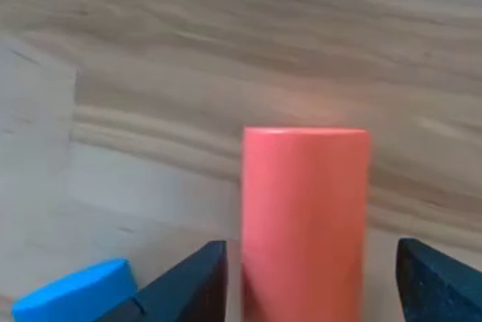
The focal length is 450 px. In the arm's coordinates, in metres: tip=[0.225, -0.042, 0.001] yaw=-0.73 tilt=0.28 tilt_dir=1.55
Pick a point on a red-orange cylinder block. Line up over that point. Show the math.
Red-orange cylinder block: at (305, 230)
Going straight down, the gripper lands at: (317, 257)
Error right in the image ~ -0.002 m
Error up in the image ~ 0.011 m
Image right, in the arm's axes = (cos(yaw), sin(yaw)) = (cos(-0.73), sin(-0.73)) = (0.745, -0.667)
Image up, in the arm's axes = (-sin(yaw), cos(yaw)) = (0.667, 0.745)
Move = error right * image right + error up * image up = -0.002 * (0.745, -0.667) + 0.011 * (0.667, 0.745) = (0.006, 0.010) m
Goal = tip + move = (0.225, -0.042) + (0.006, 0.010) = (0.231, -0.032) m
Distance to move = sqrt(0.006**2 + 0.010**2) = 0.012 m
Already lined up (within 0.02 m)? 0.012 < 0.02, so yes
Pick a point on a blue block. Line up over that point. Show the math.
Blue block: at (74, 303)
Going straight down, the gripper lands at: (317, 257)
Error right in the image ~ -0.062 m
Error up in the image ~ -0.014 m
Image right, in the arm's axes = (cos(yaw), sin(yaw)) = (cos(-0.73), sin(-0.73)) = (0.745, -0.667)
Image up, in the arm's axes = (-sin(yaw), cos(yaw)) = (0.667, 0.745)
Move = error right * image right + error up * image up = -0.062 * (0.745, -0.667) + (-0.014) * (0.667, 0.745) = (-0.056, 0.031) m
Goal = tip + move = (0.225, -0.042) + (-0.056, 0.031) = (0.169, -0.011) m
Distance to move = sqrt((-0.056)**2 + 0.031**2) = 0.064 m
Already lined up (within 0.02 m)? 0.064 >= 0.02, so no
